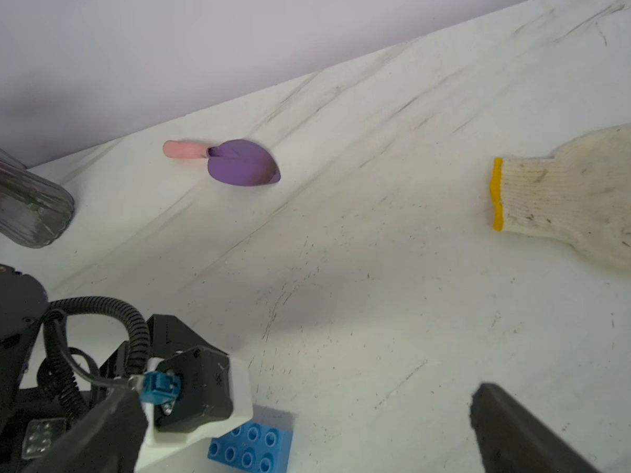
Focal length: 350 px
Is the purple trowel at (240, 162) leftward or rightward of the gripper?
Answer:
left
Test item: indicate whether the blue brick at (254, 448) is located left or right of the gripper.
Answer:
left
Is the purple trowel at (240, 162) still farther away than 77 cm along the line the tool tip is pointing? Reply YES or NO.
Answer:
NO
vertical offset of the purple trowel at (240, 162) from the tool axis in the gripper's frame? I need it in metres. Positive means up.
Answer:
-0.070
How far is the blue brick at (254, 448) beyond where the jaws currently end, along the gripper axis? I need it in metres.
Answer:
0.107
